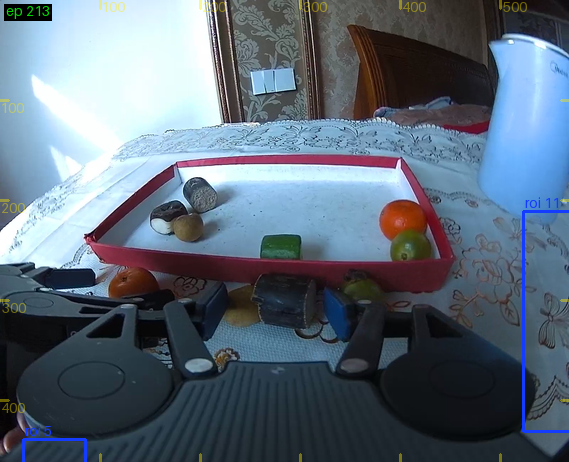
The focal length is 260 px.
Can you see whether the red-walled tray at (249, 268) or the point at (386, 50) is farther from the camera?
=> The point at (386, 50)
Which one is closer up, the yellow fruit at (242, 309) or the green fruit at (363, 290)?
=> The green fruit
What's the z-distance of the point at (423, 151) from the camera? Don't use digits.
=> Sixteen inches
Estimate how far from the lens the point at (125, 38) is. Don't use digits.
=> Twenty-five inches
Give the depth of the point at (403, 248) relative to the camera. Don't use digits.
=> Seven inches
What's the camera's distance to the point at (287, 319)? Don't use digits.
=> Six inches
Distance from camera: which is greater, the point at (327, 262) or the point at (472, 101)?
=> The point at (472, 101)
